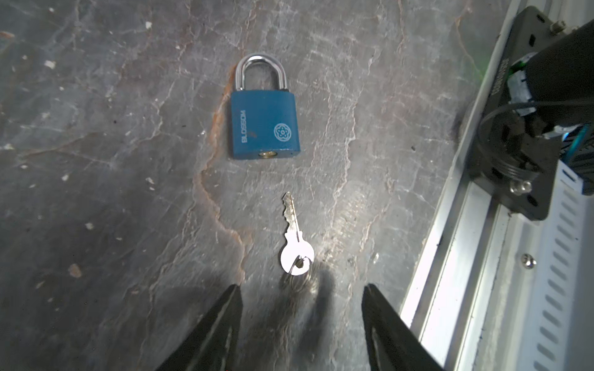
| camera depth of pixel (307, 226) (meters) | 0.12 |
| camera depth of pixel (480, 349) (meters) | 0.13 |
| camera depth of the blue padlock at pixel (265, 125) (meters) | 0.12 |
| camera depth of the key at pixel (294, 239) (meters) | 0.12 |
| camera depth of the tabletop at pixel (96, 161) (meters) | 0.11 |
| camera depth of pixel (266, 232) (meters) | 0.12 |
